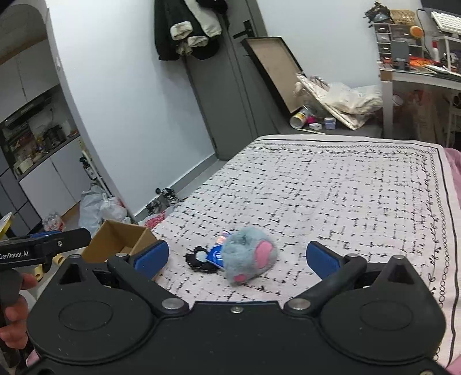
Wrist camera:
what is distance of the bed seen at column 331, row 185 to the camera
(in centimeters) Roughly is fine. Roughly 48 cm.
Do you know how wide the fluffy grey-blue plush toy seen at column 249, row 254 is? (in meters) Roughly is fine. Roughly 0.09 m.
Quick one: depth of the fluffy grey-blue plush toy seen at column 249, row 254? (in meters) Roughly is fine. Roughly 0.32 m.
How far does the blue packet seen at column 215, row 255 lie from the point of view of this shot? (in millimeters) Roughly 398 mm.
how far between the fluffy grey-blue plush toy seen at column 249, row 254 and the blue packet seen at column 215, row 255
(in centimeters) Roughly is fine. Roughly 10 cm.
